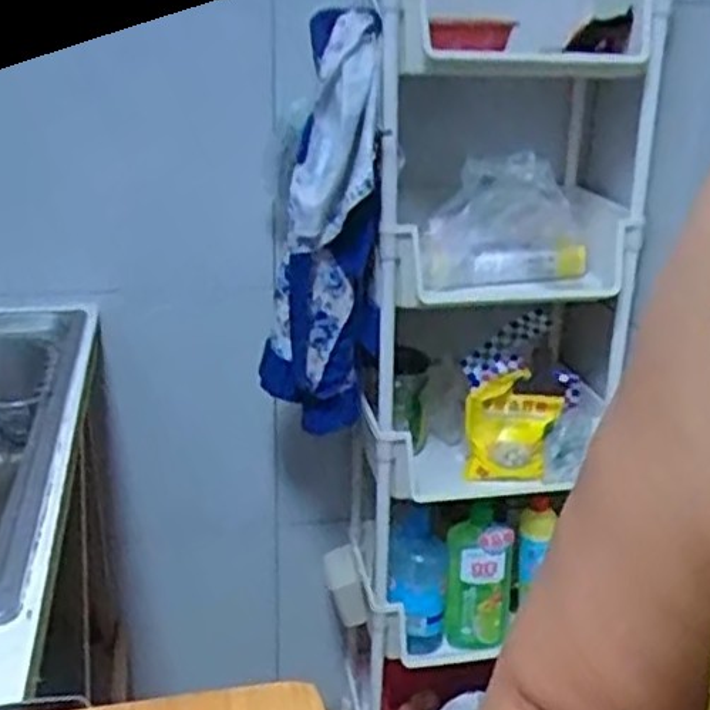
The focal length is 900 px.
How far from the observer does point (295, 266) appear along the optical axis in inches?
42.09

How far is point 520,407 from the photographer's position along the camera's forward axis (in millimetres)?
1240

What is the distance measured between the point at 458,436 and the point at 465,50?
56.4cm

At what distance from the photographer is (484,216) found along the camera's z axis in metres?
1.171

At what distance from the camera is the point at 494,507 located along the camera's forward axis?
1308mm

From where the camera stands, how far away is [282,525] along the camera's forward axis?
147.0 cm

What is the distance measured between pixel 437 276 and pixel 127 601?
0.939 metres

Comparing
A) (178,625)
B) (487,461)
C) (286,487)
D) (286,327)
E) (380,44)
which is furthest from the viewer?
(178,625)

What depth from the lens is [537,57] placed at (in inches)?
45.25

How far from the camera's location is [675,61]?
40.23 inches

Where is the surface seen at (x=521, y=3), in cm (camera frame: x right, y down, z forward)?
(20.4, -43.1, 111.6)

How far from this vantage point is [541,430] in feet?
4.055

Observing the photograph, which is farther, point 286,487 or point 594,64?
point 286,487

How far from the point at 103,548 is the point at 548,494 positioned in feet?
2.602

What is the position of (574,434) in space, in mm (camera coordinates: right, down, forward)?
(301, 110, 1236)

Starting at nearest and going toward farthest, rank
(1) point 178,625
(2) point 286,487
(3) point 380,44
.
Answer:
(3) point 380,44 → (2) point 286,487 → (1) point 178,625

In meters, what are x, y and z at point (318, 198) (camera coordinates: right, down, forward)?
(-0.042, -0.180, 1.045)

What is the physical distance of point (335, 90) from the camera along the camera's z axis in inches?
39.61

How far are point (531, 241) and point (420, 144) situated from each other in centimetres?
22.1

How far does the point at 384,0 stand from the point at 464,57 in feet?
0.409

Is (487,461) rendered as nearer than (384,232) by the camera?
No

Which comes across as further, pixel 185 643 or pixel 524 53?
pixel 185 643

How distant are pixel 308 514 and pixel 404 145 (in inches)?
26.16
